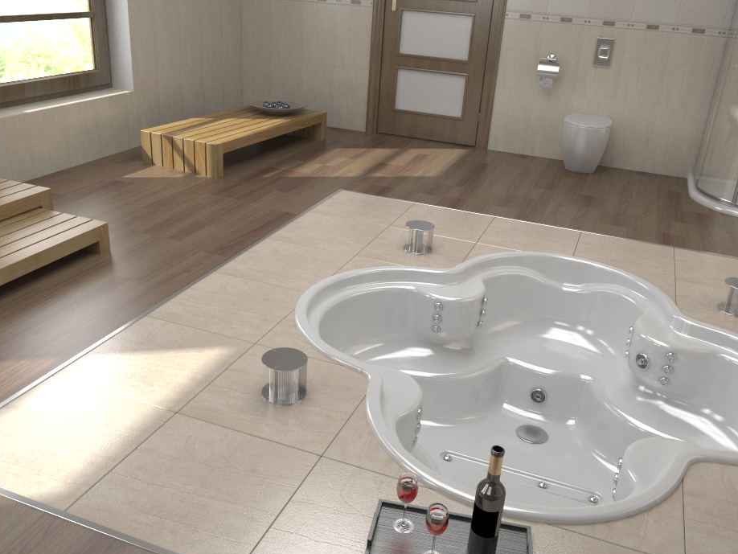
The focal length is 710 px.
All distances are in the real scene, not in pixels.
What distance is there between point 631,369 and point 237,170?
9.42 ft

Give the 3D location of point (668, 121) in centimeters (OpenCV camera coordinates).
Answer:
(221, -115, 529)

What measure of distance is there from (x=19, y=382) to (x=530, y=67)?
4.42m

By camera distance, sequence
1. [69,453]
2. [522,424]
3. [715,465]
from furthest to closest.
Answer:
1. [522,424]
2. [715,465]
3. [69,453]

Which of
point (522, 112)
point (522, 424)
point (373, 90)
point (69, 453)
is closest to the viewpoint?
point (69, 453)

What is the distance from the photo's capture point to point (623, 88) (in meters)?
5.32

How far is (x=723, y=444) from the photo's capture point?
9.57 feet

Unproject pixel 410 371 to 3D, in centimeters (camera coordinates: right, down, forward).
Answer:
(19, 44, 332)

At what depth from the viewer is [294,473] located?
6.58ft

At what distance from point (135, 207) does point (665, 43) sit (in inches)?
151

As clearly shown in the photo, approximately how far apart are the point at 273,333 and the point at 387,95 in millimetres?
3719

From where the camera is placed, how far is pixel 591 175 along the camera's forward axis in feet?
17.3

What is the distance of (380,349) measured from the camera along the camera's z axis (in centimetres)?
341

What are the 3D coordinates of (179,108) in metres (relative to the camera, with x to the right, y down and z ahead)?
(-1.49, -1.33, 5.62)

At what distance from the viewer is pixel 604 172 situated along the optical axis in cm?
539

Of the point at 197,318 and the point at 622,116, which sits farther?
the point at 622,116

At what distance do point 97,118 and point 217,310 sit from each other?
8.33 feet

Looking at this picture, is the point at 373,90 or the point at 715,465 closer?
the point at 715,465

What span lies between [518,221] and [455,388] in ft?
4.25

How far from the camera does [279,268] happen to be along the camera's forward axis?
334 cm

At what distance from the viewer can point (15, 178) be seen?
13.9ft

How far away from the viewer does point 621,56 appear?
525 cm

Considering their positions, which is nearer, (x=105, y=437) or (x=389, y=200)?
(x=105, y=437)
